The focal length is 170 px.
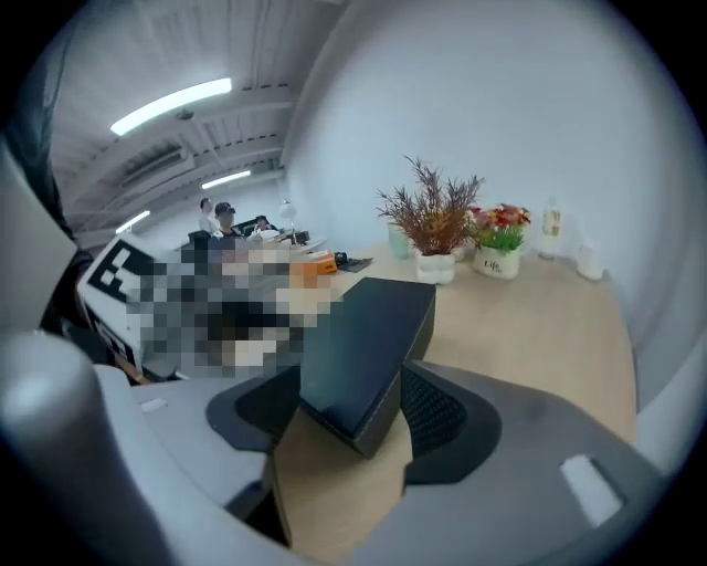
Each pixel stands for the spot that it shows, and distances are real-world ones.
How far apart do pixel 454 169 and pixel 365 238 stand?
1.027 metres

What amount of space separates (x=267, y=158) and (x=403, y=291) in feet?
18.259

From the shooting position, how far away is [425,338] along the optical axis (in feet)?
0.640

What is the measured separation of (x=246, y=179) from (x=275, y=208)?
116.9 cm

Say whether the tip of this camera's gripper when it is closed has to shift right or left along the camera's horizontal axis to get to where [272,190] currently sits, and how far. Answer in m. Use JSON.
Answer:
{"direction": "left", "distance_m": 2.325}

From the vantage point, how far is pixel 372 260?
672 millimetres

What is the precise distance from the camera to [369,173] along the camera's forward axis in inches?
48.02

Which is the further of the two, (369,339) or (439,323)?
(439,323)

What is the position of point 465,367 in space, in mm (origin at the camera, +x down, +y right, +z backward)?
(122, 155, -189)

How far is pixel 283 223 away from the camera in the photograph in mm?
4483

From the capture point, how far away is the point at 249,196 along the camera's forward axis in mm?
3937

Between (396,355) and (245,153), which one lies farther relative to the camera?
(245,153)

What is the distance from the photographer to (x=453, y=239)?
32.9 centimetres

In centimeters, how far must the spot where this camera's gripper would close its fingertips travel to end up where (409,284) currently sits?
17.0

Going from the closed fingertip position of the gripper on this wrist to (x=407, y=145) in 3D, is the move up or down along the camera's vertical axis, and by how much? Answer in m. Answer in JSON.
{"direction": "up", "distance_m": 0.865}

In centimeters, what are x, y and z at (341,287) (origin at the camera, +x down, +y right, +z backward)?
(2.5, -3.6, -50.0)

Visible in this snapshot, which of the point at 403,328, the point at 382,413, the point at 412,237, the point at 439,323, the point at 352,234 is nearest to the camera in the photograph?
the point at 382,413

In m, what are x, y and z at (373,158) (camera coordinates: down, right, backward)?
(-0.930, 0.154, -1.108)

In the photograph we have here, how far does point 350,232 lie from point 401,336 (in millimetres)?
1723

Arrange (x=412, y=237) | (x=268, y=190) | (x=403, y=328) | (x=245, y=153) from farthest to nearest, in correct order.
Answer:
(x=268, y=190) > (x=245, y=153) > (x=412, y=237) > (x=403, y=328)

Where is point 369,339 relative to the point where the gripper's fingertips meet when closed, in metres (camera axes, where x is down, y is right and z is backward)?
(0.008, 0.023, -0.055)

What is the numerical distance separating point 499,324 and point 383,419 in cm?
26.8

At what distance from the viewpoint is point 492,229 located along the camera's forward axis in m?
0.340

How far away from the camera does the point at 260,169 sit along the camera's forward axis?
12.648ft

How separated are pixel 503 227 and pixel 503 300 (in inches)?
7.14

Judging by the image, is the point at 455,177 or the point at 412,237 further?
the point at 455,177

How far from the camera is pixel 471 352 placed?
0.209 m
